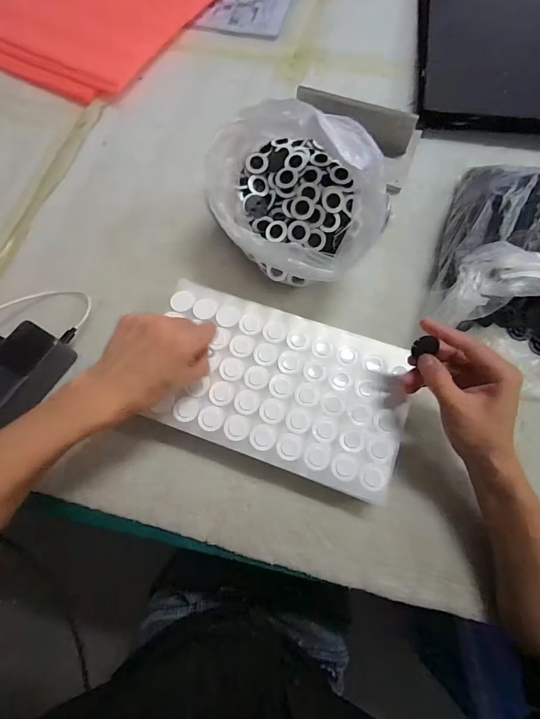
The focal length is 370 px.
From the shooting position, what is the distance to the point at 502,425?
12.60 inches

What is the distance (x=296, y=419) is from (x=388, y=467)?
10.3 cm

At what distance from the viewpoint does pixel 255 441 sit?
0.38 metres

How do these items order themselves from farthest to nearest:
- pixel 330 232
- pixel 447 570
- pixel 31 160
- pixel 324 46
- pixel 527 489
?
1. pixel 324 46
2. pixel 31 160
3. pixel 330 232
4. pixel 447 570
5. pixel 527 489

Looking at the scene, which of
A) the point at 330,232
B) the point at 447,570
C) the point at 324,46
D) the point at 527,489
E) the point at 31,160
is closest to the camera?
the point at 527,489

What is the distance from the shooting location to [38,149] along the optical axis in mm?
564

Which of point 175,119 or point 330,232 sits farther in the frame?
point 175,119

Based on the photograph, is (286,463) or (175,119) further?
(175,119)

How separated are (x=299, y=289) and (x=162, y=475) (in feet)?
0.93

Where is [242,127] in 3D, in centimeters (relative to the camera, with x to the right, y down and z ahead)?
(-3.1, -26.1, 41.3)

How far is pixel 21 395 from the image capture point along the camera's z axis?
0.40m

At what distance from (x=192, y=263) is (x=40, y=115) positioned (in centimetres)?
37.8

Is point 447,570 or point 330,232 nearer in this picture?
point 447,570

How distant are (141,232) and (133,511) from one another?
0.36 metres

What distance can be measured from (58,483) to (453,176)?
0.65m

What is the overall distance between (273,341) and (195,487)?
0.600 ft

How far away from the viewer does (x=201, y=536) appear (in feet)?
1.26

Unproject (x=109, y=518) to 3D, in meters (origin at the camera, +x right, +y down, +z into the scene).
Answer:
(-0.173, 0.171, 0.395)

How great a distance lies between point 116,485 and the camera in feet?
1.33

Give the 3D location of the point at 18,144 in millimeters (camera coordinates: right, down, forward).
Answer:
(-389, -333, 567)

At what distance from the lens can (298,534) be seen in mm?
389

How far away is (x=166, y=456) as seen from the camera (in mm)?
416

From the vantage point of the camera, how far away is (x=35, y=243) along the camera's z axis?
50.2 cm
